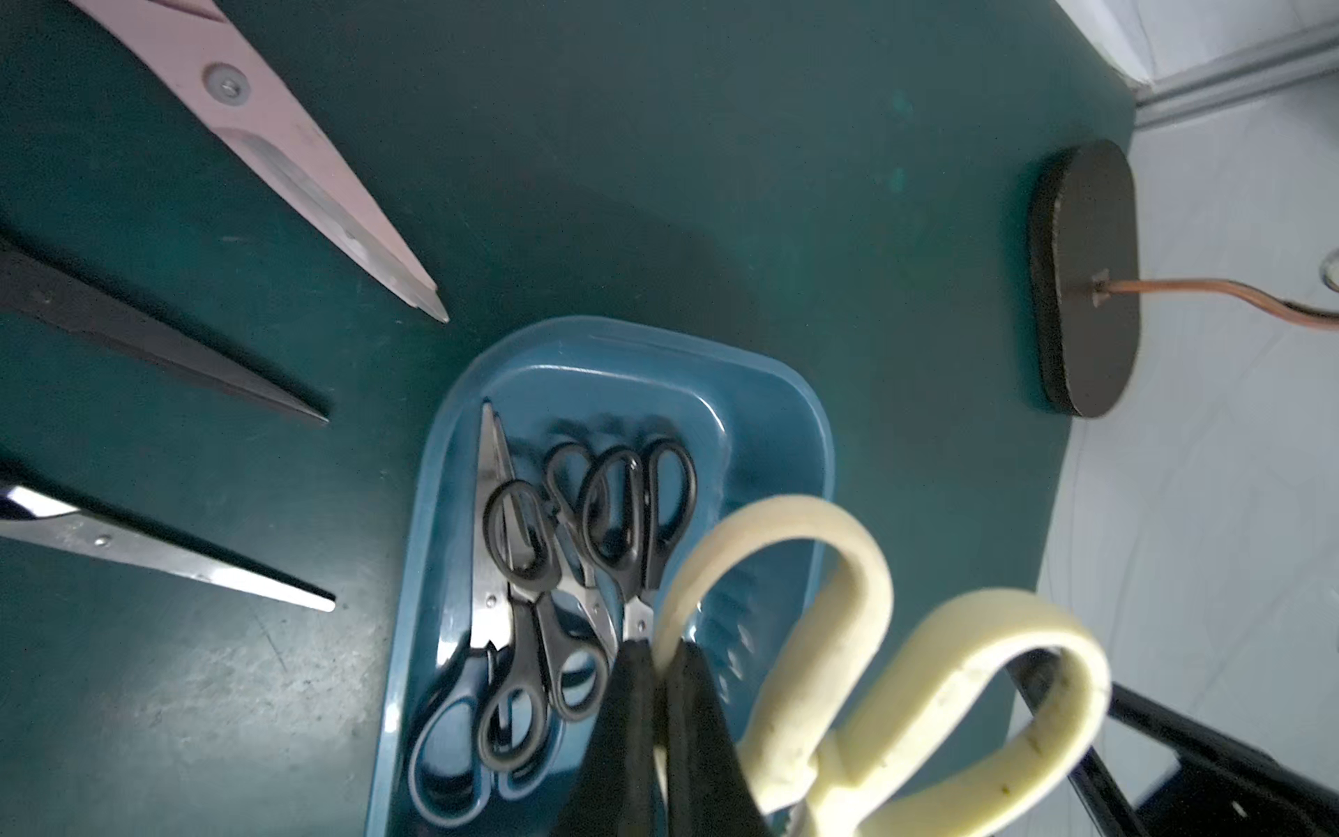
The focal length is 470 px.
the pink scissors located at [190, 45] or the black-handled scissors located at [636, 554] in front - The pink scissors
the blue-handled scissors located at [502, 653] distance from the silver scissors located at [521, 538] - 50 millimetres
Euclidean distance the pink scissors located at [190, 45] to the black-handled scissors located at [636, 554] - 228 millimetres
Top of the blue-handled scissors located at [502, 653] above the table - 17 millimetres
